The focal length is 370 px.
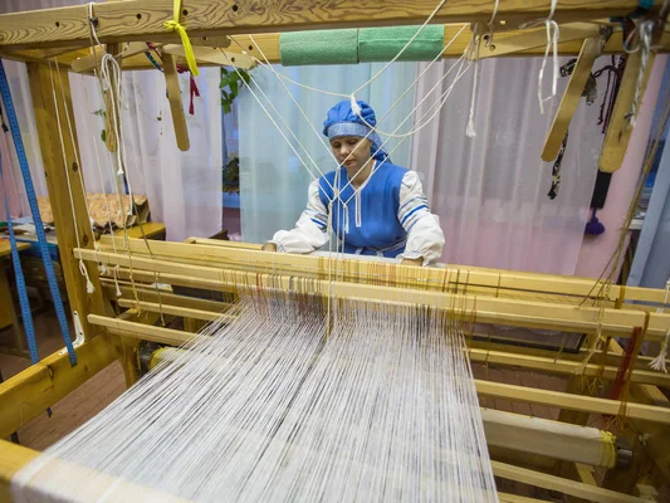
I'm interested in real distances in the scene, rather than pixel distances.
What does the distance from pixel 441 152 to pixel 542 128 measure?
1.64ft

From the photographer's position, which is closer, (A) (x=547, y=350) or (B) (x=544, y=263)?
(A) (x=547, y=350)

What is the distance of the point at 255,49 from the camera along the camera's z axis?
3.53 ft

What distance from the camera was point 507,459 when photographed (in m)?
1.28

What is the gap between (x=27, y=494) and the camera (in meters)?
0.55

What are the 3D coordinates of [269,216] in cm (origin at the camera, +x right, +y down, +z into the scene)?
(-44, -23, 250)

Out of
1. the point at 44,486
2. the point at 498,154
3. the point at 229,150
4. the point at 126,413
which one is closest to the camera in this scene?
the point at 44,486

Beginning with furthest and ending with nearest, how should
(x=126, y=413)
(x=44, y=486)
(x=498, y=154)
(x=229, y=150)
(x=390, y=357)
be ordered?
(x=229, y=150) → (x=498, y=154) → (x=390, y=357) → (x=126, y=413) → (x=44, y=486)

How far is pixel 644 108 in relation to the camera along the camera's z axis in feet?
6.36

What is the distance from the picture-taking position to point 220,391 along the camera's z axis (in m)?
0.76

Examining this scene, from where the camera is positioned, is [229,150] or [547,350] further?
[229,150]

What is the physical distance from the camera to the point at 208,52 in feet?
3.29

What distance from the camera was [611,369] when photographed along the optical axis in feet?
3.01

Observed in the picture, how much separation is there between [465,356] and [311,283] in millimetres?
403

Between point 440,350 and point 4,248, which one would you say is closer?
point 440,350

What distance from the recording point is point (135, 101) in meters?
2.52

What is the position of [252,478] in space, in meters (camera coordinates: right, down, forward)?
(-0.13, 0.36, 0.59)

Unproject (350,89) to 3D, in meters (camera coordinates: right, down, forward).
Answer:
(0.08, -0.92, 2.12)

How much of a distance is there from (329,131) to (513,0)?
920 mm

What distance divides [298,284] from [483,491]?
560 mm

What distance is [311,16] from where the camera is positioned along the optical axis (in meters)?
0.65

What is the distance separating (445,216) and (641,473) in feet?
4.79

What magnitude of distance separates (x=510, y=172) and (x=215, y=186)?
1865mm
